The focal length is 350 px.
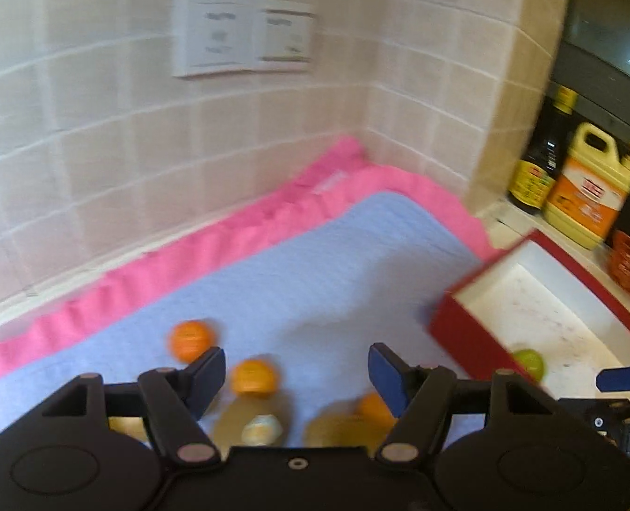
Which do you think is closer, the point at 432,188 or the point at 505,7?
the point at 505,7

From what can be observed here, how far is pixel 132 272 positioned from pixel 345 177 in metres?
0.32

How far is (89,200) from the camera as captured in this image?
0.953 ft

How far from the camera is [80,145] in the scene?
0.834 feet

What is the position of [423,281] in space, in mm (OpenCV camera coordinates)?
(134, 31, 414)

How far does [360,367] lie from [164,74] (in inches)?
13.19

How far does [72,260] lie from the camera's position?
1.004 feet

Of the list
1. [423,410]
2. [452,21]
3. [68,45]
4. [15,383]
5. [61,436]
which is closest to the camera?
[61,436]

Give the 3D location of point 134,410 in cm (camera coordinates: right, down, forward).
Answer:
(-5.2, 4.5, 8.4)

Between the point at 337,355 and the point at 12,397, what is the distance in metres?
0.32

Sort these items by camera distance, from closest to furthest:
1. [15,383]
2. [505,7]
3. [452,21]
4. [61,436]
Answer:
[61,436], [15,383], [505,7], [452,21]

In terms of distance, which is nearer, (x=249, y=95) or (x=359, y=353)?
(x=359, y=353)

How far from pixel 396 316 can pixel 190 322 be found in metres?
0.21

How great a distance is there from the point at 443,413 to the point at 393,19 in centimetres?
51.5

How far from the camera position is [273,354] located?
1.027 ft

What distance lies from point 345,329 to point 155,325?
19.0 cm

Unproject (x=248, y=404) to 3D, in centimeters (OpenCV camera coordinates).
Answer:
(-4.7, 10.7, 23.1)

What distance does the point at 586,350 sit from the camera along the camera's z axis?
34.3cm

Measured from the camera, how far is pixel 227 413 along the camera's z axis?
0.738 feet

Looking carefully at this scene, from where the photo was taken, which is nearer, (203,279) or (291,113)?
(203,279)

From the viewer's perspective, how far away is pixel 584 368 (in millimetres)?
324

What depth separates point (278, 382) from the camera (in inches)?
11.48

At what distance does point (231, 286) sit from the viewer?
1.199ft
